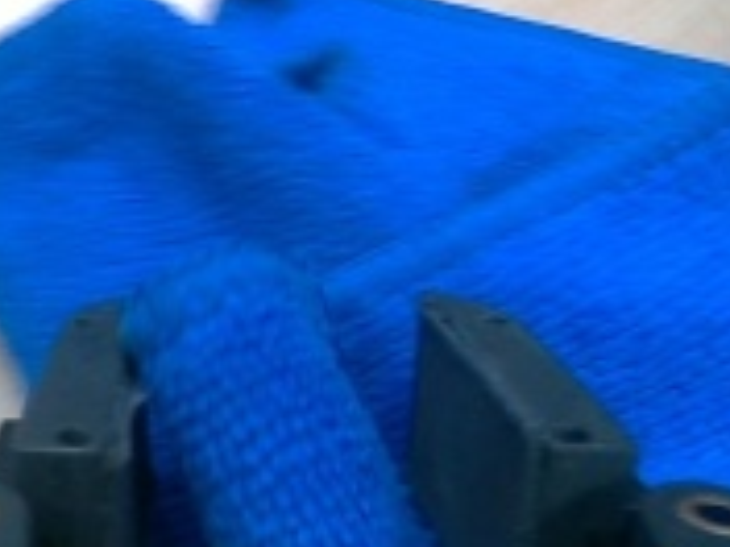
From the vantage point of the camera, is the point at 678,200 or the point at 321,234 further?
the point at 321,234

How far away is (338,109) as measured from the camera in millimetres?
167

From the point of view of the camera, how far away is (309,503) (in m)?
0.08

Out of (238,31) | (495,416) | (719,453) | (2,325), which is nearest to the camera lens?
(495,416)

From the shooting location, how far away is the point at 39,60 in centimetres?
15.6

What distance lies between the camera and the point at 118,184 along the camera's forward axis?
0.14m

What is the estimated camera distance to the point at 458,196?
15.4 cm

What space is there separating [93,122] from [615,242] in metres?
0.09

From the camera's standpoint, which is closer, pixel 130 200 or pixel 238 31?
pixel 130 200

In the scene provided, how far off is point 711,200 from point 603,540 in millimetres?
51

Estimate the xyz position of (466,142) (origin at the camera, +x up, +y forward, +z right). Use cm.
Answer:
(2.3, 16.9, 1.7)

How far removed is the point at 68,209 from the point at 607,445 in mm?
96

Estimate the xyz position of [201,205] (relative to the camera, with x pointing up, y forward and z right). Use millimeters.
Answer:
(11, 143, -26)

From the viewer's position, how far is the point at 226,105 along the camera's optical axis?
153 millimetres

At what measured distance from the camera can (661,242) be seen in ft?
0.36

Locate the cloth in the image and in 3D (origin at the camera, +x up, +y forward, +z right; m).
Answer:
(288, 445), at (-0.016, 0.085, -0.007)

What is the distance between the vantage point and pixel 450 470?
0.291 ft
